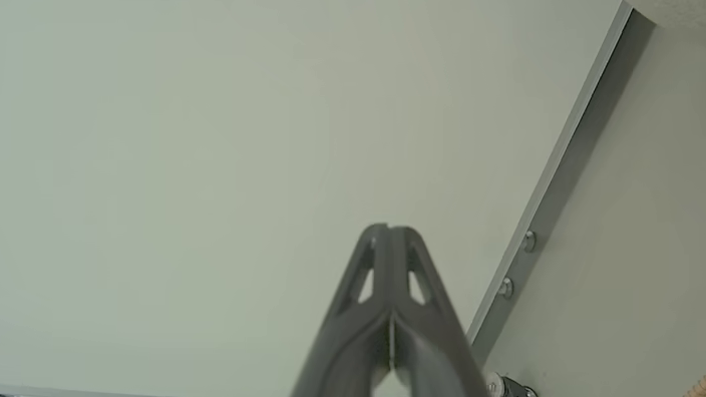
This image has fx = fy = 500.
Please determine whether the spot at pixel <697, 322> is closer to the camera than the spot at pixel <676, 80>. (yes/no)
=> yes
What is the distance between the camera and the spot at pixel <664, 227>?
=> 59.0 centimeters
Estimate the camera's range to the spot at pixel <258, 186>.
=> 70.3 centimeters
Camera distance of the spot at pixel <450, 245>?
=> 78.8 centimeters
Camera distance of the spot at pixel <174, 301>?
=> 78.1 centimeters
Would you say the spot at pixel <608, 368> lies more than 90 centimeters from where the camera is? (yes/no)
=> no
